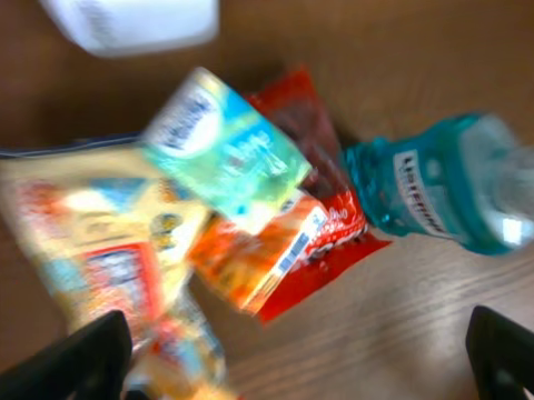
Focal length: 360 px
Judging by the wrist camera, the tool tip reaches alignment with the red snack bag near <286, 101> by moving up.
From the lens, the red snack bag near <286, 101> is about 227 mm away.
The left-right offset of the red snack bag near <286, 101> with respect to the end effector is 9 mm left.
